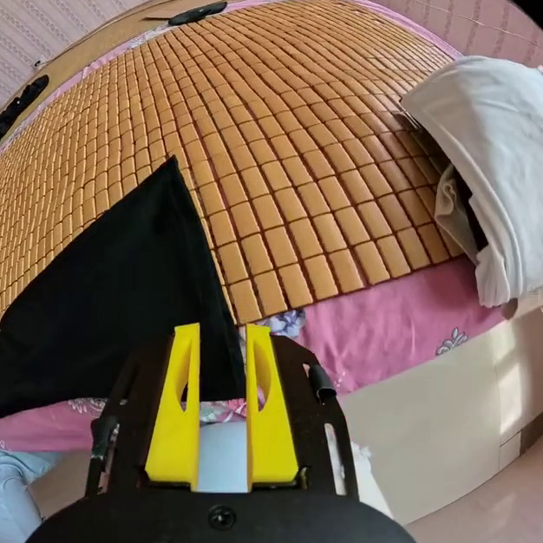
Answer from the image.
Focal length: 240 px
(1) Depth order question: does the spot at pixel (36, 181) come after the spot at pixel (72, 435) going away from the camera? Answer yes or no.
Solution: yes
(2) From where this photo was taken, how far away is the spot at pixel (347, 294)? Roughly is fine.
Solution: 0.23 m
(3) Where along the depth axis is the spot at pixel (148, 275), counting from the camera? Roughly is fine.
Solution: 0.24 m
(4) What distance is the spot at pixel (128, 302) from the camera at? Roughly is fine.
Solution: 0.24 m
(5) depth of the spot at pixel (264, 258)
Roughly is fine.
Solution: 0.24 m
